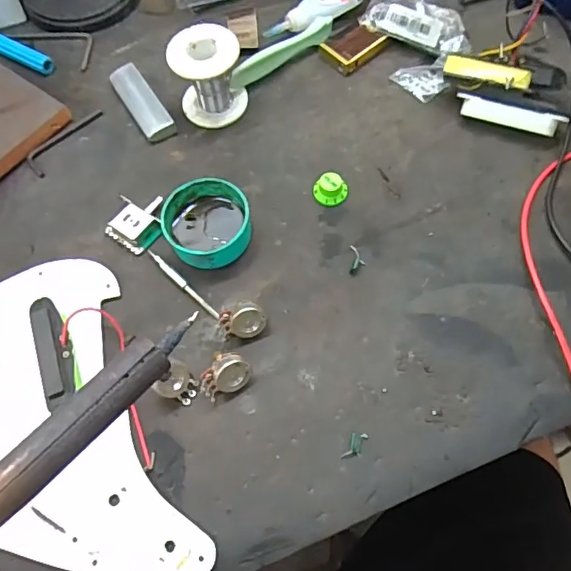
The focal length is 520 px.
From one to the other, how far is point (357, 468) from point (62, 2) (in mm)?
470

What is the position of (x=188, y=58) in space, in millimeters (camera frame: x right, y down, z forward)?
(-72, -169, 384)

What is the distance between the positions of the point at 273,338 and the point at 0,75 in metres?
0.334

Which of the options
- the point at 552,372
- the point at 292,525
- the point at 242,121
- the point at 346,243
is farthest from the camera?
the point at 242,121

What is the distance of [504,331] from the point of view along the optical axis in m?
0.340

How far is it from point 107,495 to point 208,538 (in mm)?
66

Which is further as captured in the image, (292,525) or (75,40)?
(75,40)

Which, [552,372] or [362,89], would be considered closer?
[552,372]

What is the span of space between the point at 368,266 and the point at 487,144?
5.56 inches

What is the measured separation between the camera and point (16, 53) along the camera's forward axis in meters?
0.458

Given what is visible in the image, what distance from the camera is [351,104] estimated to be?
426 mm

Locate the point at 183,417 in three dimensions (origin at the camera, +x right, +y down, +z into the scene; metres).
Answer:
(-0.065, 0.084, 0.327)

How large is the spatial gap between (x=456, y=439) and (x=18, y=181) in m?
0.376

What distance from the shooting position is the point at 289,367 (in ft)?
1.105

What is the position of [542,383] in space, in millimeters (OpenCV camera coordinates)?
(163, 62, 326)

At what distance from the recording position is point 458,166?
39.5 cm

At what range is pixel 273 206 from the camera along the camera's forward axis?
1.277 feet

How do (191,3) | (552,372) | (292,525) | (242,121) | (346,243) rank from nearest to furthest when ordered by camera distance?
(292,525) → (552,372) → (346,243) → (242,121) → (191,3)

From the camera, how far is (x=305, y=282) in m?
0.362

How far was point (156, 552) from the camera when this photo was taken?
0.962 feet

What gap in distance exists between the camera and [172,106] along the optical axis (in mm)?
430

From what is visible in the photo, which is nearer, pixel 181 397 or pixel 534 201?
pixel 181 397

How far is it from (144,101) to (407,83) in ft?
0.718
